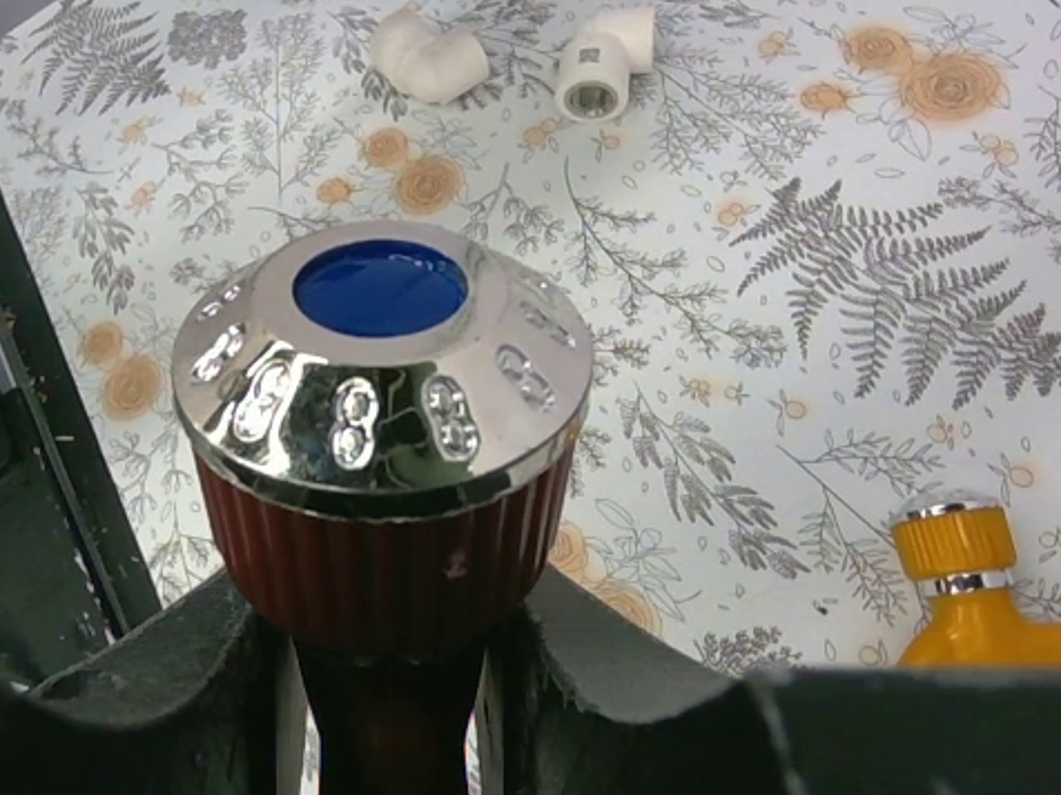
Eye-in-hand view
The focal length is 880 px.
Operator: If a tape measure were stretched from the white elbow fitting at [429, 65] to the orange faucet, which way would it unroll in the image, right or left?
Robot: Right
Operator: Which way, left or right in the camera's view, would the white elbow fitting move if kicked on the side turned toward the orange faucet?
Robot: Left
